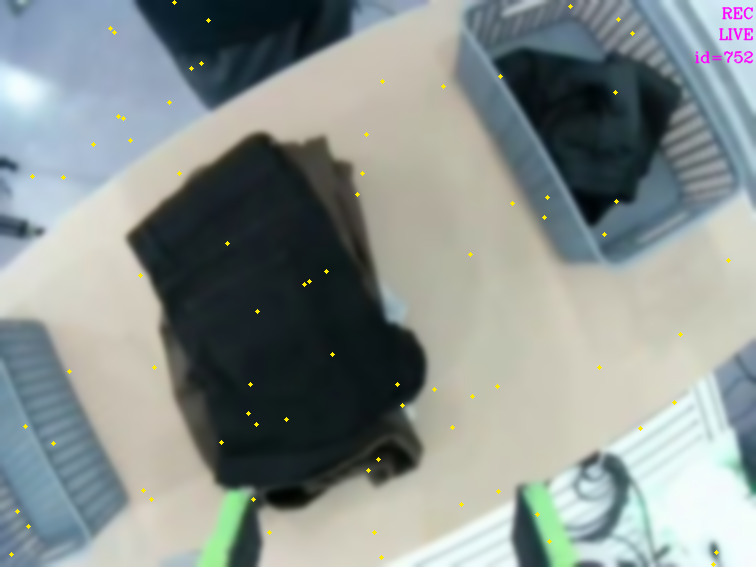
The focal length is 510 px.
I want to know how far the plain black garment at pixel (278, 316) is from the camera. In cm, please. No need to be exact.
~47 centimetres

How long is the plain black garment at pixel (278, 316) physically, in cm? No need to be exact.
~31 centimetres

